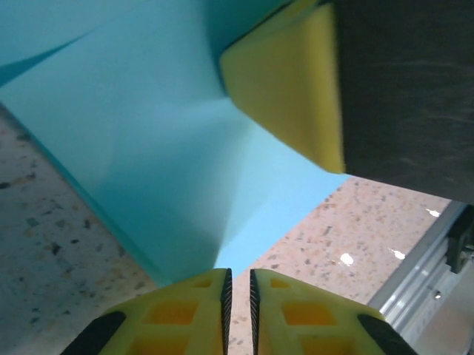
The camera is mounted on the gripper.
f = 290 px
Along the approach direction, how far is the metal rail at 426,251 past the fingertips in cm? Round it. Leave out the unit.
12
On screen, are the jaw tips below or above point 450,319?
above
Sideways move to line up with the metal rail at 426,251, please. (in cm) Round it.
right 16
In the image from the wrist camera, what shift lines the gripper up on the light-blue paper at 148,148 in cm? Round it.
left 2; up 4
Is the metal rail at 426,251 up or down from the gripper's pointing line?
down
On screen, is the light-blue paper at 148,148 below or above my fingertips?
above
